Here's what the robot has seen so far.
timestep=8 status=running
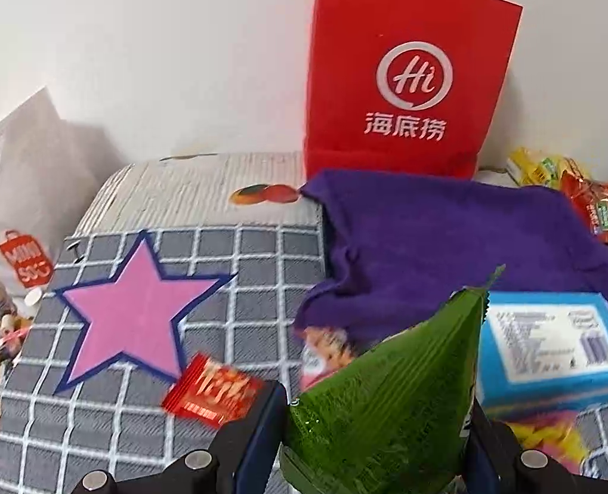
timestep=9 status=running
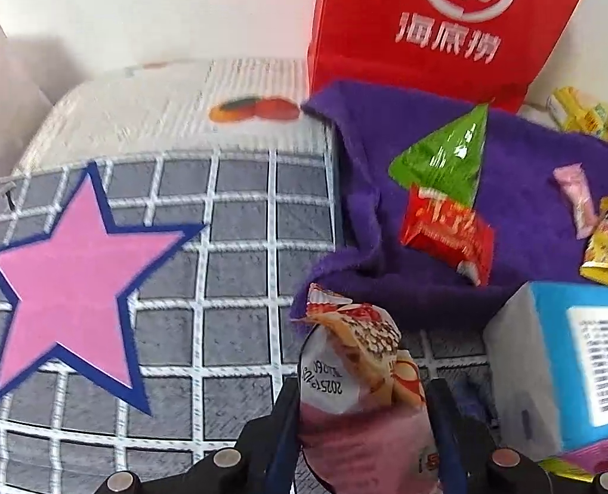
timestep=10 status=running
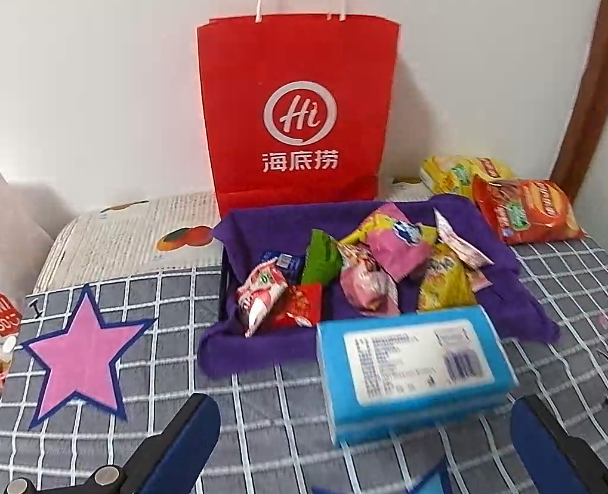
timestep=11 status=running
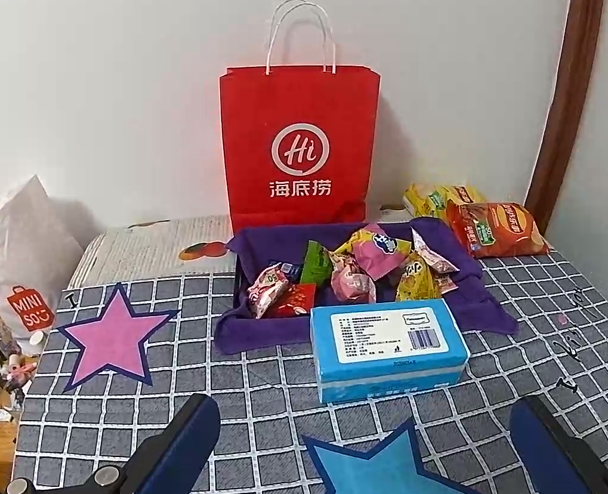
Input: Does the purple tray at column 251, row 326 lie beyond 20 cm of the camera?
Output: Yes.
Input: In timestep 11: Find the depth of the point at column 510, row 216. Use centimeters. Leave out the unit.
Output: 57.3
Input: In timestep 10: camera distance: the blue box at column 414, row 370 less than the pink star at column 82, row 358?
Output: Yes.
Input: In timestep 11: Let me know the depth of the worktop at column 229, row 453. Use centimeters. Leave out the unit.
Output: 30.6
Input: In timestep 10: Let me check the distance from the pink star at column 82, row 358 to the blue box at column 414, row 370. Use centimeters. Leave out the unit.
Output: 33.9
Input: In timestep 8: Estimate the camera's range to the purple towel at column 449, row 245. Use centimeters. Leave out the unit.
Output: 36.9
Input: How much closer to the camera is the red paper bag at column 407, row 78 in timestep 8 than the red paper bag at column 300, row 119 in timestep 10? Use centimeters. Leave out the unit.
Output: 5.8
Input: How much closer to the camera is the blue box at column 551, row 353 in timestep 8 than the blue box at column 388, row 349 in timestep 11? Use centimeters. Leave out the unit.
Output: 13.9
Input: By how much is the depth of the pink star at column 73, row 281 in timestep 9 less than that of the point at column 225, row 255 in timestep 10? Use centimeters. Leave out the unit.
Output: 20.8
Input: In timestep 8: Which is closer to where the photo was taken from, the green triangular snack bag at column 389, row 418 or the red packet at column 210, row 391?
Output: green triangular snack bag
